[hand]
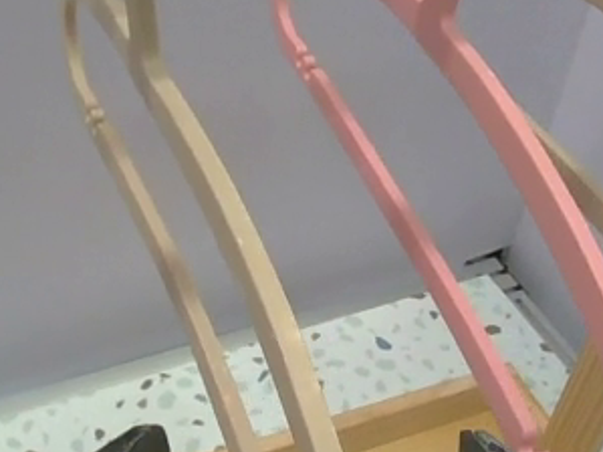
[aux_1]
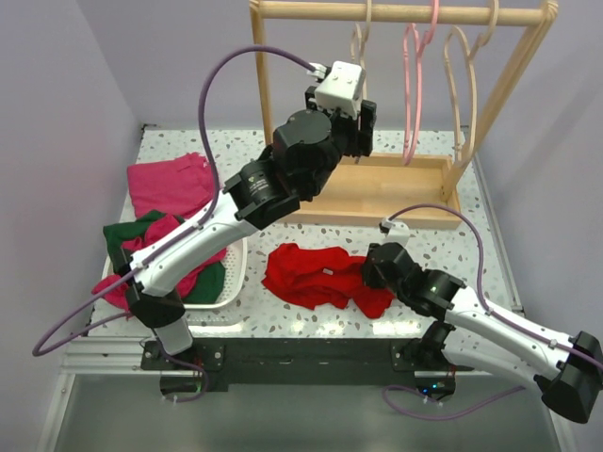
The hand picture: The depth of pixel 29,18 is 558 mm.
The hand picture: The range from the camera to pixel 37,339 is 728 mm.
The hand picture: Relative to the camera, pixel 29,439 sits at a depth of 698 mm.
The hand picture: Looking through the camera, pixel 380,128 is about 749 mm away.
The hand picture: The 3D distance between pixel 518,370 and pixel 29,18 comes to 545 mm.
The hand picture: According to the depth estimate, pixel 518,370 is 785 mm from the camera.
